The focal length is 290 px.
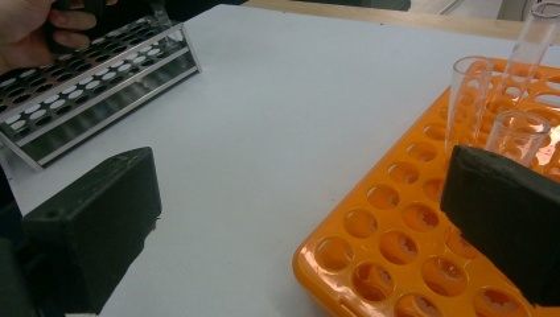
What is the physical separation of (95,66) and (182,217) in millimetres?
222

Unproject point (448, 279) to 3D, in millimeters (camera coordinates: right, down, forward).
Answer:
(77, 54, 129)

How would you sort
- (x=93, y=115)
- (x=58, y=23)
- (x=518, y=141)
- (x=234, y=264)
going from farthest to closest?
(x=93, y=115), (x=58, y=23), (x=234, y=264), (x=518, y=141)

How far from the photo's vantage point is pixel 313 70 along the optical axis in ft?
1.221

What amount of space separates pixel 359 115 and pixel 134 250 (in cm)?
25.9

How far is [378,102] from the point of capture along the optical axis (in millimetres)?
302

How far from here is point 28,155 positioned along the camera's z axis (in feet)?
1.038

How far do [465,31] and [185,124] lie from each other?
1.350 ft

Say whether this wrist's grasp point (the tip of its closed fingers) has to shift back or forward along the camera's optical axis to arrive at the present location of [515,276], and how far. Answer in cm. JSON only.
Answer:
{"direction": "back", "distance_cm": 4.6}

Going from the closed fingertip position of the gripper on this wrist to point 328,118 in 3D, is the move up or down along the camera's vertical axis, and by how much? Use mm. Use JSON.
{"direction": "up", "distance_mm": 51}

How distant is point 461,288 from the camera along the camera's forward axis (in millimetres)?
125

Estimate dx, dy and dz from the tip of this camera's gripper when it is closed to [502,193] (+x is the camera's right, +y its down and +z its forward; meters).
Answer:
(0.043, 0.000, -0.046)

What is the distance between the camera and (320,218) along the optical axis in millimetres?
218

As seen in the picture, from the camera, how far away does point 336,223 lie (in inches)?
6.21

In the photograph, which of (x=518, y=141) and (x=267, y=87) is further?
(x=267, y=87)

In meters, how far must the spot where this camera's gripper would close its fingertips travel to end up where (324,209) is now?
0.118

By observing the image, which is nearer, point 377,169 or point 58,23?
point 377,169

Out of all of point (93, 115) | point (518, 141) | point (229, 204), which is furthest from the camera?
point (93, 115)

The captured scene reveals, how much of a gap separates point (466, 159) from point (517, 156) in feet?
0.138

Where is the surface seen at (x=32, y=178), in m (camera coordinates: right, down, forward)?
(-0.279, 0.022, 0.322)

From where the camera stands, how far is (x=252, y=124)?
12.42 inches

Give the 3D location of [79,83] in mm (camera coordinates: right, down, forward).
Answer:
(-256, -97, 365)

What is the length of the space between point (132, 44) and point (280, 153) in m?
0.253

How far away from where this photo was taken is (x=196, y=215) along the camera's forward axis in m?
0.242

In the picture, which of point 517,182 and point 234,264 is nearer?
point 517,182

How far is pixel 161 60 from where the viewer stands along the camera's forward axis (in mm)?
386

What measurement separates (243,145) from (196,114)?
0.315ft
